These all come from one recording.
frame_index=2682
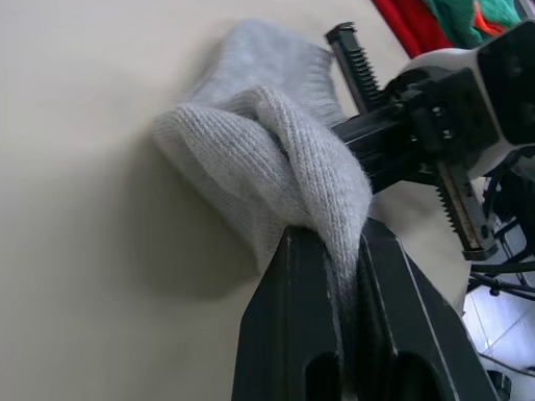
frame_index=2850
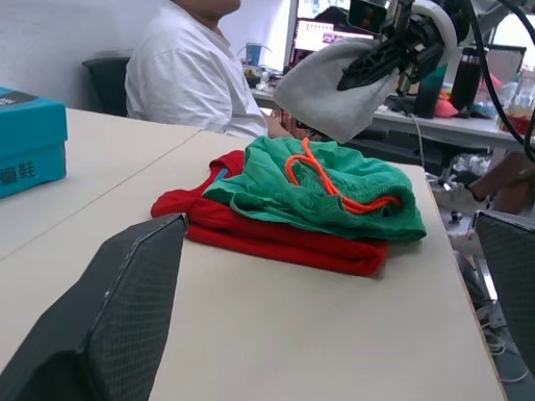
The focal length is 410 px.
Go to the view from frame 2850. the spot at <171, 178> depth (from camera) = 0.539m
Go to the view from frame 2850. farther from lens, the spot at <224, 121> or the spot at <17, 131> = the spot at <224, 121>
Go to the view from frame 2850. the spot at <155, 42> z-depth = 0.915m
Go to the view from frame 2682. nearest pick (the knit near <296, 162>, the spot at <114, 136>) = the knit near <296, 162>
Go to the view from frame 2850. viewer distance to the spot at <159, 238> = 0.083m
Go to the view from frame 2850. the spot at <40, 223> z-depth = 0.405m
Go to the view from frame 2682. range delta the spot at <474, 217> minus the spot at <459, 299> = -0.073m
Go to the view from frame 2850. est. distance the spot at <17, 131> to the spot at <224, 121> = 0.510m
